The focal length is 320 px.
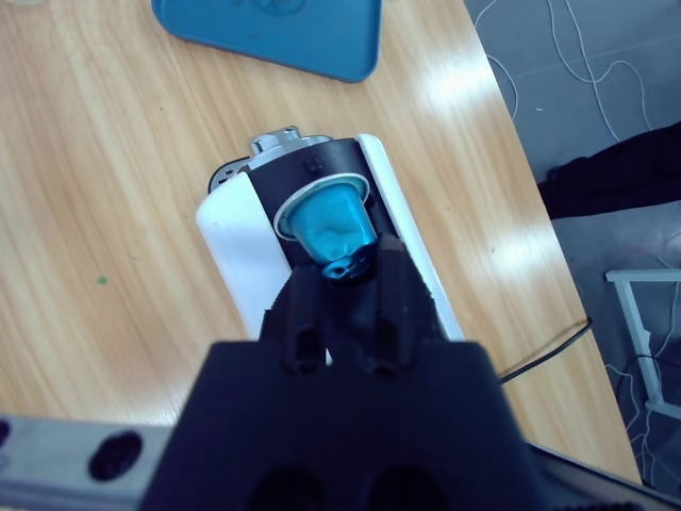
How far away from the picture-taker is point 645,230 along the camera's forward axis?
64.47 inches

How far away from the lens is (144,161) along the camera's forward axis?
302mm

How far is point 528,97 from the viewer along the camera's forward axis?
1.439m

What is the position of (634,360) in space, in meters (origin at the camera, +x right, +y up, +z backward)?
(1.438, -0.455, -1.557)

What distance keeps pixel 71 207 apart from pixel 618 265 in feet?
6.718

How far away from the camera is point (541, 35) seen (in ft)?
4.865

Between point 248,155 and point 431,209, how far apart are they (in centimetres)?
22.1

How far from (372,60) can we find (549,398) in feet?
1.615

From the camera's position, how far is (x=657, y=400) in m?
1.519

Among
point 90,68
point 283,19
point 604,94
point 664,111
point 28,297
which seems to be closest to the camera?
point 28,297

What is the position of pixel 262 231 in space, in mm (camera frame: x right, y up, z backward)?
(-34, 15, -124)

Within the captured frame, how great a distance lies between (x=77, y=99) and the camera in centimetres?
28.7

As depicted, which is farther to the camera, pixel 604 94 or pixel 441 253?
pixel 604 94

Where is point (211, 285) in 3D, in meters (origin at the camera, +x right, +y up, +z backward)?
(-0.136, -0.016, -0.314)

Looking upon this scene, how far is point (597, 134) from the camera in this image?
1.565m

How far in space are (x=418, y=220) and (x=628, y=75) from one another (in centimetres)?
217.5

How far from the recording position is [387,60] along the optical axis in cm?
38.4

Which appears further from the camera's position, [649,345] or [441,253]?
[649,345]

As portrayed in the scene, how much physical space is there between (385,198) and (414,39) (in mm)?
368

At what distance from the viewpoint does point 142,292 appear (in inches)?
11.65

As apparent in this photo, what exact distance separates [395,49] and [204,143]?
0.257 meters

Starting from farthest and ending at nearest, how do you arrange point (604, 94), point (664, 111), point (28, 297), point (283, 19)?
point (664, 111)
point (604, 94)
point (283, 19)
point (28, 297)

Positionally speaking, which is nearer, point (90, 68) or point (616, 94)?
point (90, 68)
